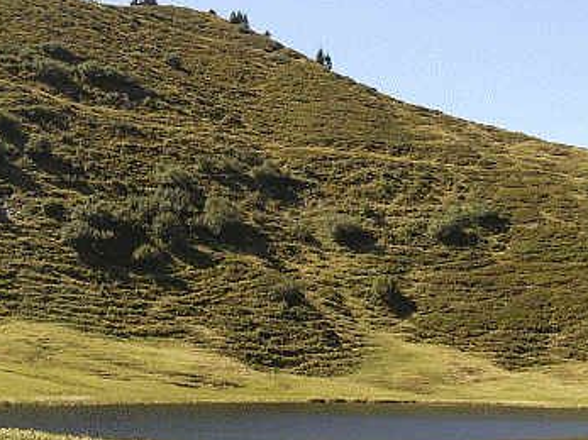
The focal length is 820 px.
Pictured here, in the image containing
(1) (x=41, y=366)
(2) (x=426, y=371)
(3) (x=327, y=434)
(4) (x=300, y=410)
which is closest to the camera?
(3) (x=327, y=434)

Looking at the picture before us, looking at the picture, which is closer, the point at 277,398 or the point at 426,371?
the point at 277,398

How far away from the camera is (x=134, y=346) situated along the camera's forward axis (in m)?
77.3

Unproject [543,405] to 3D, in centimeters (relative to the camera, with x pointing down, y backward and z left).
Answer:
(1487, -6535, -1997)

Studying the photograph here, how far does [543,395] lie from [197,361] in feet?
101

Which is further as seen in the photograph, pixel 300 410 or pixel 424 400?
pixel 424 400

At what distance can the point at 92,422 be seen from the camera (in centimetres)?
4468

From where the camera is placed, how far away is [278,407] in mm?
58902

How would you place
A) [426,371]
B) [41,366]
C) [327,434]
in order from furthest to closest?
[426,371]
[41,366]
[327,434]

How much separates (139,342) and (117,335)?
2.21 metres

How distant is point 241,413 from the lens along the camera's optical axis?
52.6 metres

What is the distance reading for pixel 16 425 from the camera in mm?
41388

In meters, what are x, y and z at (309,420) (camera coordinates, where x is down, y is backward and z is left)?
(12.05, -49.12, -0.92)

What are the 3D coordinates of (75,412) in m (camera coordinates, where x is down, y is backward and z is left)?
(11.70, -50.03, 13.28)

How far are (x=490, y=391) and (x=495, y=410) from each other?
12.0 m

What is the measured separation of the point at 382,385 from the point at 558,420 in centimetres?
2310

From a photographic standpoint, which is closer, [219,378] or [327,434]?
[327,434]

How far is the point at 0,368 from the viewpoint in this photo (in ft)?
208

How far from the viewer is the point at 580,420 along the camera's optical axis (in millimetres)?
54491

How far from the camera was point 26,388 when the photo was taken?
5690cm

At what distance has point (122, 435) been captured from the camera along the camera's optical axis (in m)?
39.3

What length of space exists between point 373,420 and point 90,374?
2584 cm

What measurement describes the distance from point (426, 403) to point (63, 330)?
1364 inches
